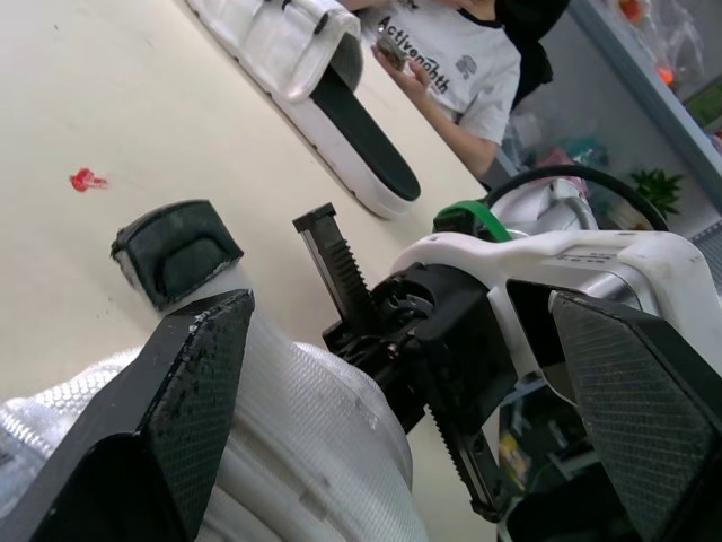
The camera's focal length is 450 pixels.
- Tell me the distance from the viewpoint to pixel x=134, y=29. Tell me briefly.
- It's roughly 10.1 in from the lens.
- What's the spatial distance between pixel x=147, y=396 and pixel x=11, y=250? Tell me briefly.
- I get 4.5 in.
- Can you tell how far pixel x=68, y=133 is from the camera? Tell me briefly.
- I'd say 7.0 in.
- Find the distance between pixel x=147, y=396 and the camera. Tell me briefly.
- About 2.4 in.
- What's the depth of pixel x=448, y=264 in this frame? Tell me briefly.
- 6.5 in.
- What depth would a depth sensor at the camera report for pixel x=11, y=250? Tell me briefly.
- About 5.4 in from the camera.
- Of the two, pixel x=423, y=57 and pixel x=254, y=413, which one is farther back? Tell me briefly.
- Pixel x=423, y=57 is further.
